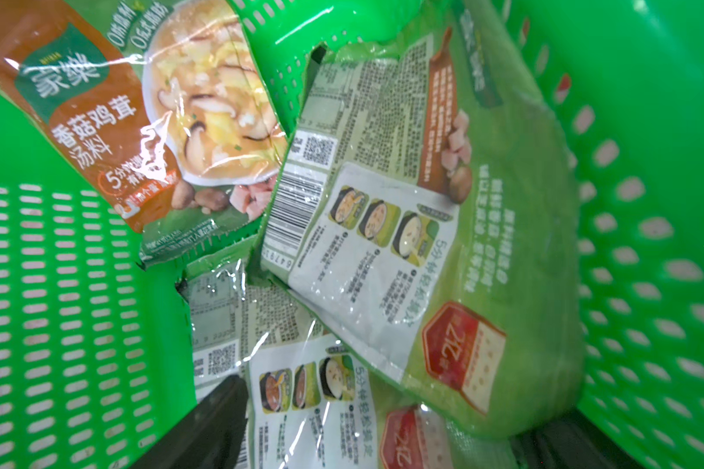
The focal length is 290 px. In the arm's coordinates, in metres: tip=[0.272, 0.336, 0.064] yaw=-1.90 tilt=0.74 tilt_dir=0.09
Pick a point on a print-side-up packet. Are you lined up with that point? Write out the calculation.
Print-side-up packet: pixel (335, 428)
Spot straight below the gripper: (383, 383)
Offset right in the picture ≈ -0.026 m
Offset up in the picture ≈ -0.023 m
Picture right, in the arm's axes = (cos(yaw), sin(yaw)) = (cos(-1.90), sin(-1.90)) = (-0.323, -0.946)
Picture up, in the arm's axes = (-sin(yaw), cos(yaw)) = (0.946, -0.323)
Move = offset right × picture right + offset up × picture up = -0.026 × (-0.323, -0.946) + (-0.023) × (0.946, -0.323) = (-0.013, 0.032) m
Goal = tip + move = (0.272, 0.336) + (-0.013, 0.032) = (0.259, 0.368) m
Distance to move = √((-0.013)² + 0.032²) = 0.035 m
Lined up (within 0.02 m)? 0.035 ≥ 0.02, so no
